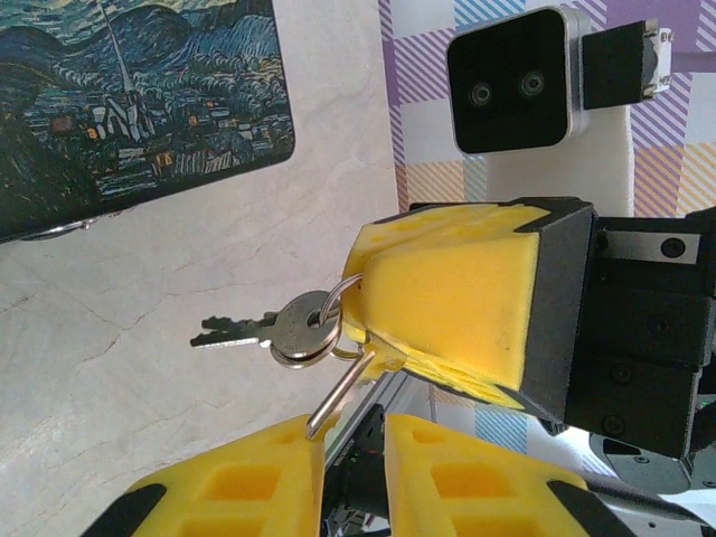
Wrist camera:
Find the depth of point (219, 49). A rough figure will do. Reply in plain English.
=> Point (219, 49) appears at a camera distance of 20 cm.
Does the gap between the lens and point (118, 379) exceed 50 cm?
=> no
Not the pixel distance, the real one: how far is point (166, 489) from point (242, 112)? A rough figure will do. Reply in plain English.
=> A straight line from point (166, 489) to point (242, 112) would be 19 cm long.
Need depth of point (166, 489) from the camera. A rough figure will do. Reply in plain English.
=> In this image, the depth of point (166, 489) is roughly 6 cm.
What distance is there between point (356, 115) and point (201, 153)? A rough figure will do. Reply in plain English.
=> Point (201, 153) lies at a distance from point (356, 115) of about 34 cm.
